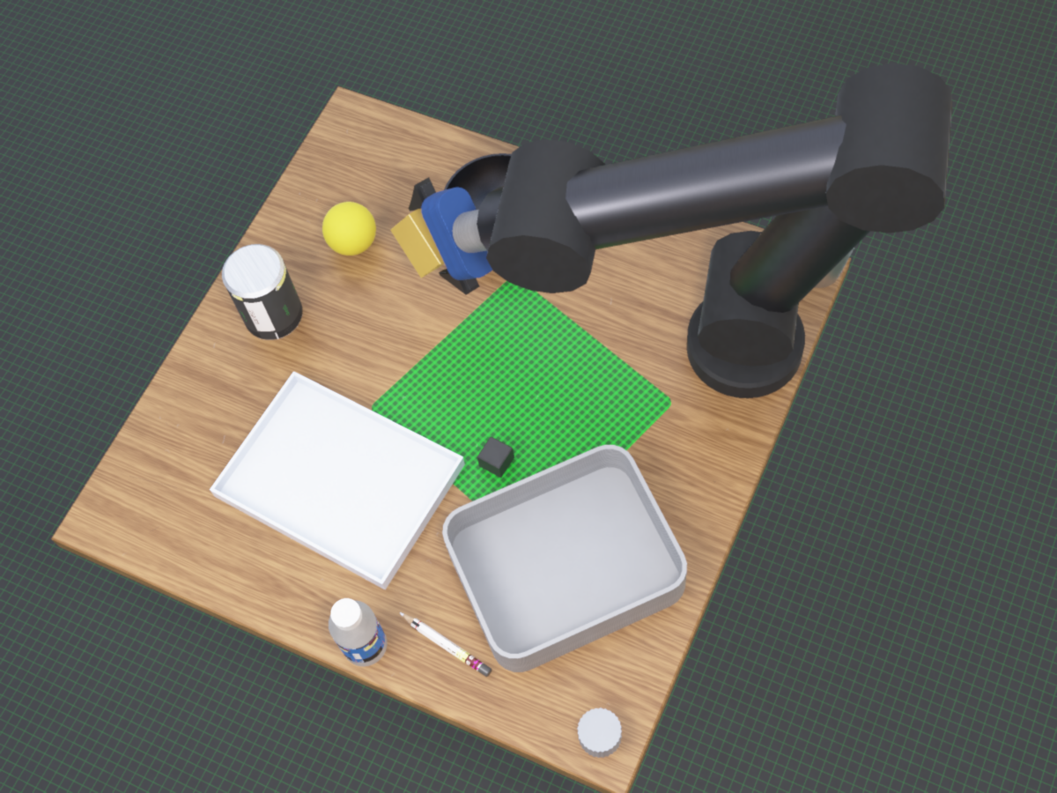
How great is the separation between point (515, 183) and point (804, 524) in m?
1.351

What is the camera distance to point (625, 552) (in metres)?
1.555

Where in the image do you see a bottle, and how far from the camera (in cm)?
[357,632], 144.2 cm

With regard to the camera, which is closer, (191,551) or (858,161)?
(858,161)

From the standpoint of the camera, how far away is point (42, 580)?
258.7cm

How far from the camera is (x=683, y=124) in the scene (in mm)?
2949

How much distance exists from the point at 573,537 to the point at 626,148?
1533 mm

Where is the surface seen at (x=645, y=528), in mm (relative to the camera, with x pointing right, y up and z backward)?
(131, -148, -1566)

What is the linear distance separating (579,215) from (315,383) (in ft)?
1.531

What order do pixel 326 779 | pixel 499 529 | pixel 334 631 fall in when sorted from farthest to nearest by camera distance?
pixel 326 779
pixel 499 529
pixel 334 631

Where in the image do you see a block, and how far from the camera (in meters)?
(417, 243), 1.569 meters

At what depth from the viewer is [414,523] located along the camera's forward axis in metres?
1.588

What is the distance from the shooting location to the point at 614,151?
9.612 ft

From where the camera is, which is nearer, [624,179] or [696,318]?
[624,179]

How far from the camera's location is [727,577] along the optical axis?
2.496 meters

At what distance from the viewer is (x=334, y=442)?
5.385 feet

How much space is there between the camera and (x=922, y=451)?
2.578m

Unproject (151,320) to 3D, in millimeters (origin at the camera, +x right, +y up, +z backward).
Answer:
(-767, 155, -2824)

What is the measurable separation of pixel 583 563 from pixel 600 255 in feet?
1.332
